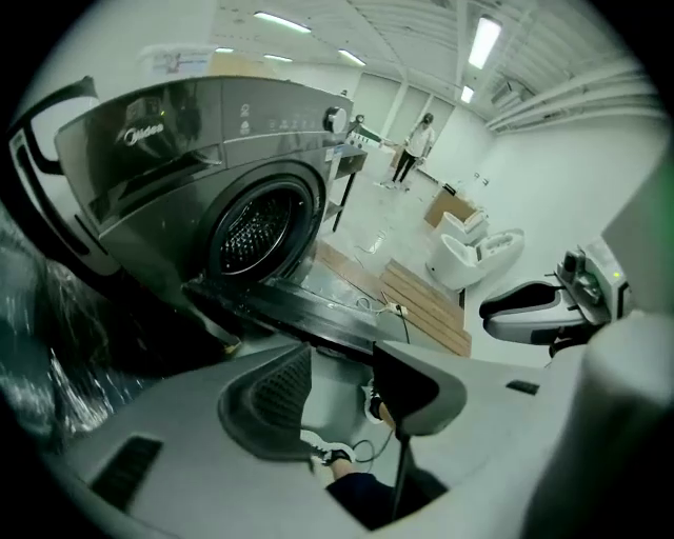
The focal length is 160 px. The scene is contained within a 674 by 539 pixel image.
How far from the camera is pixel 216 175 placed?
0.183m

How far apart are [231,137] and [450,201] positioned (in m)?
2.867

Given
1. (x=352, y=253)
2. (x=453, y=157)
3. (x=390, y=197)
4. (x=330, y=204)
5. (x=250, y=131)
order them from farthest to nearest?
(x=453, y=157)
(x=390, y=197)
(x=352, y=253)
(x=330, y=204)
(x=250, y=131)

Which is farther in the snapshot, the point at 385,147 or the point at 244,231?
the point at 385,147

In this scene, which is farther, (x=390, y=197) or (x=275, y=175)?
(x=390, y=197)

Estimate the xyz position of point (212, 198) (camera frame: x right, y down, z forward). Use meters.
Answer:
(-0.202, -0.108, 0.200)

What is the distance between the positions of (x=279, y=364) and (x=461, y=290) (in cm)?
222.7

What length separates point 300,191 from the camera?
1.330 feet

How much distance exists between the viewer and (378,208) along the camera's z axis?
2.247 meters

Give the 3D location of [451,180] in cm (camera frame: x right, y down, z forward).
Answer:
(366.6, -283.2, 422.5)

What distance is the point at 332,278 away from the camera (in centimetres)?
99.0

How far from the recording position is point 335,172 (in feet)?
1.577

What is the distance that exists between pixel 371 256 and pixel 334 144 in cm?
129.6

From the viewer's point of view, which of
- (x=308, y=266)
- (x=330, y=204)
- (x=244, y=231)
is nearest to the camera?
(x=244, y=231)

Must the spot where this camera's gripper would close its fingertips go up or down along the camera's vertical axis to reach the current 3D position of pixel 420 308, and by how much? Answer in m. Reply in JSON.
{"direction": "down", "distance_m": 0.288}

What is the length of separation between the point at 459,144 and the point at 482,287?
5009mm

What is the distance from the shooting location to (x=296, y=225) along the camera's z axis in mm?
574

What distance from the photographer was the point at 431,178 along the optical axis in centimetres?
459.1

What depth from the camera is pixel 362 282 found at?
1041mm

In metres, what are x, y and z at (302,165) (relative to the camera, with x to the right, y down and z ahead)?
(-0.087, -0.238, 0.333)

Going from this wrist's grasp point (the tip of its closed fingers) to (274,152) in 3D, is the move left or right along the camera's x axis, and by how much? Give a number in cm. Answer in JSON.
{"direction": "left", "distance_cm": 12.7}

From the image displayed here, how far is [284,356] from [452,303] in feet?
5.970

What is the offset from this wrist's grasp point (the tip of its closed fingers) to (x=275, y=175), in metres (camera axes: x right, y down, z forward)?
(-0.141, -0.243, 0.180)

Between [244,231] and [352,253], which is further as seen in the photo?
[352,253]

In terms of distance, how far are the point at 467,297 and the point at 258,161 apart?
211.8cm

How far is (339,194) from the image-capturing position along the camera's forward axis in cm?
209.3

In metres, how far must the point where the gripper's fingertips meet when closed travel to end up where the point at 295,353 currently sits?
0.045
